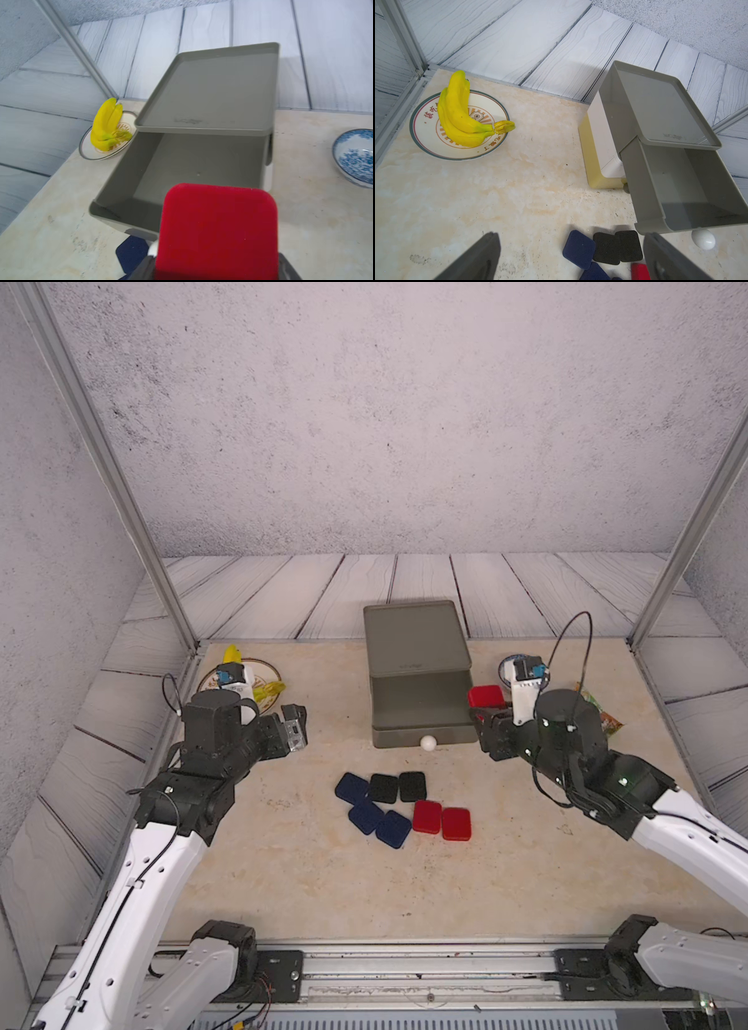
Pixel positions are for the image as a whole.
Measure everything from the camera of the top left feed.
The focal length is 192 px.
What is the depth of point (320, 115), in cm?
49.2
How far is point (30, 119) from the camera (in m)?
0.577
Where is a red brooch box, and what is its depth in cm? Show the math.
Location: (218, 232)
Opposite edges: (159, 246), (277, 246)
Size in pixels = 277 - 159 = 118 px
Real size ~ 4.8 cm
Depth = focal length * real size / size in pixels = 192 * 4.8 / 118 = 7.8 cm
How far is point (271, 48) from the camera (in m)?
0.317
